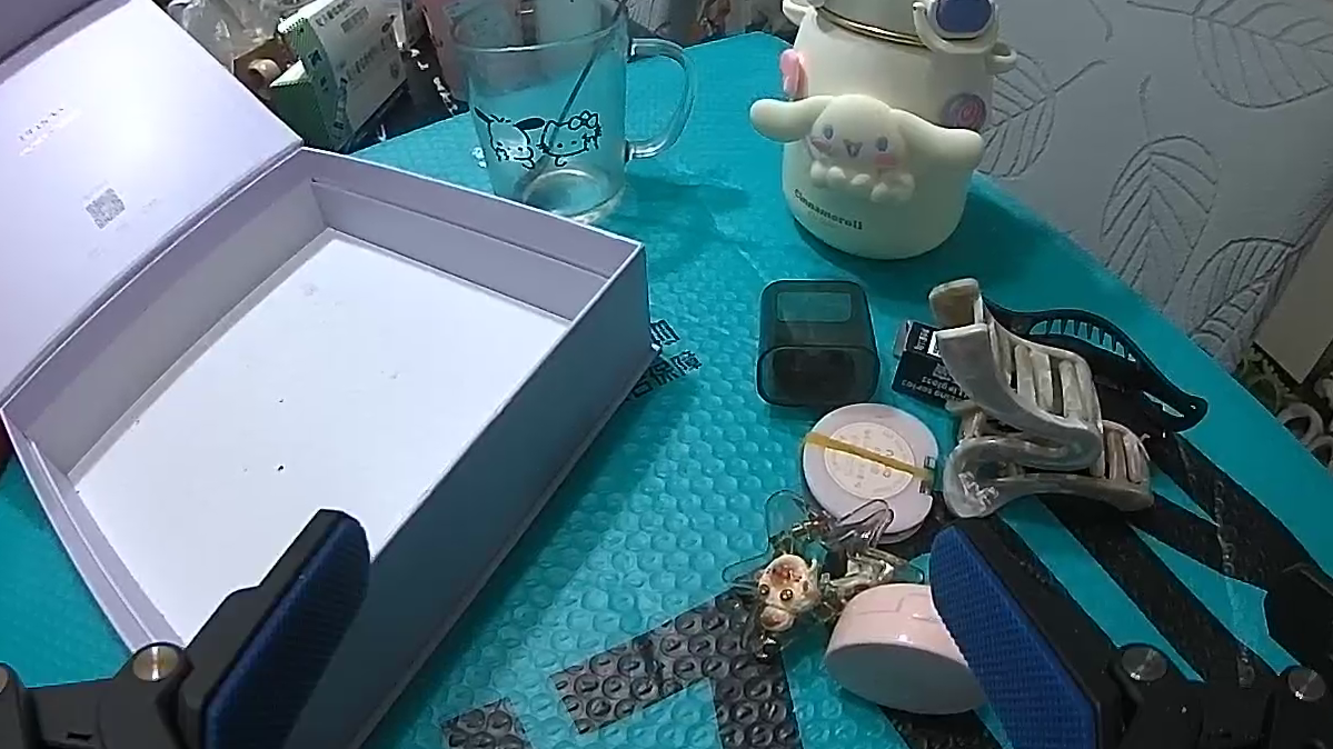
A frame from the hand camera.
Query: After trading the spots of the black hair clip and the round pink compact, which way would the round pink compact have moved in the picture, left or right? Answer in JSON.
Result: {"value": "right"}
Query: Would the NumPy slice img[:, img.shape[1] // 2:] include the part of the open white box at (288, 366)? Answer in JSON.
Result: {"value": "no"}
Query: Camera's view: is leftward or rightward the way to push the black hair clip so it ends up touching the cream character bottle at (891, 110)? Answer in JSON.
Result: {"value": "leftward"}
Query: Is it false that the round pink compact sits right of the photo's centre? Answer in JSON.
Result: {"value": "no"}
Query: If the robot shifts sideways to the camera's right, does it go toward or away from the pink oval case at (903, 646)? Answer in JSON.
Result: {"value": "toward"}
